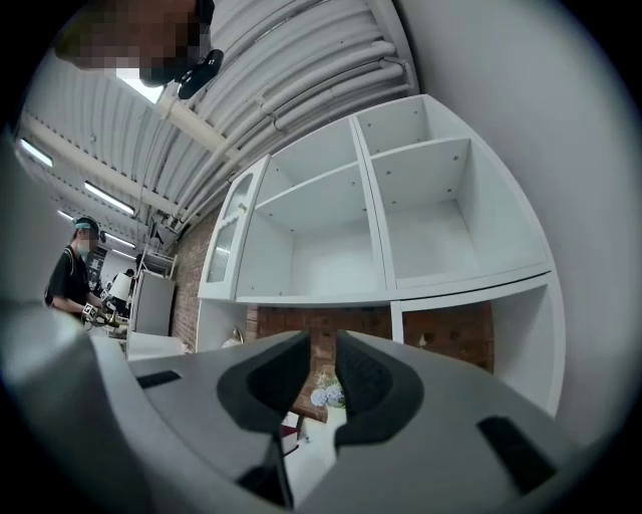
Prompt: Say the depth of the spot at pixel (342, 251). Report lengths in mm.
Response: about 562mm

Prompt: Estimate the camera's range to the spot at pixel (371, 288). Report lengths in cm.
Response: about 46.8cm

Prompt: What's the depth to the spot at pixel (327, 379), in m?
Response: about 0.332m

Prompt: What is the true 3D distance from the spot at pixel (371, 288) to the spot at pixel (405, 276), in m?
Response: about 0.113m

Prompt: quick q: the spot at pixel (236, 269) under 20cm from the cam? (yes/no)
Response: no

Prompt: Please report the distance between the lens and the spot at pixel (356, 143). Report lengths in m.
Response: about 0.375m

